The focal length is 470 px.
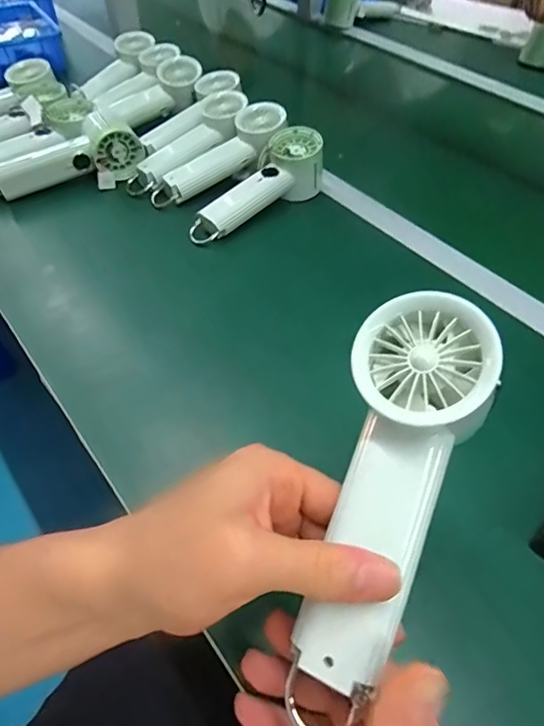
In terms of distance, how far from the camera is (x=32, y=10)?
0.900 meters

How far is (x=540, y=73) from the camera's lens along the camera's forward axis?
0.925 m

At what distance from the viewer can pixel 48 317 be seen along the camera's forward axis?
47.9cm

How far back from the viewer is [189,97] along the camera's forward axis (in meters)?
0.682

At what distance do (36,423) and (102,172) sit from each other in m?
1.054

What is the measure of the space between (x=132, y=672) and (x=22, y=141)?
622 millimetres

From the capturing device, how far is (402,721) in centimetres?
16.6

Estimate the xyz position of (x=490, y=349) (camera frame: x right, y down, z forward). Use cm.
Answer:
(9.3, -0.6, 20.0)

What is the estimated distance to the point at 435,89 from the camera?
104.9 cm

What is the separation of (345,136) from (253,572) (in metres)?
1.200

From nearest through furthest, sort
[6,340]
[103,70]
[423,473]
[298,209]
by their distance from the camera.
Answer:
[423,473]
[298,209]
[103,70]
[6,340]

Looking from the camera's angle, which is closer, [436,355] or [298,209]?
[436,355]

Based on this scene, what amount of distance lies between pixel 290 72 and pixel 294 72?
0.087 ft

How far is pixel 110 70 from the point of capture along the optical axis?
757mm

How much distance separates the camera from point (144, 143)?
628mm

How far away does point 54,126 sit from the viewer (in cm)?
60.6

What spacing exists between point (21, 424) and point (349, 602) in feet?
4.732

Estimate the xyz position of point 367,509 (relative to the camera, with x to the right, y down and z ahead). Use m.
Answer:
(0.044, 0.067, 0.215)

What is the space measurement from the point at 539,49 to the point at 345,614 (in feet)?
3.528

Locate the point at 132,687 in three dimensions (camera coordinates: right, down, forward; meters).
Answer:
(-0.130, 0.302, 0.436)

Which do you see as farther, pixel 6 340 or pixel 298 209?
pixel 6 340

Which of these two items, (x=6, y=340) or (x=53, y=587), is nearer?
(x=53, y=587)

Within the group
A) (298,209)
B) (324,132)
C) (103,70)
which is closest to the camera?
(298,209)
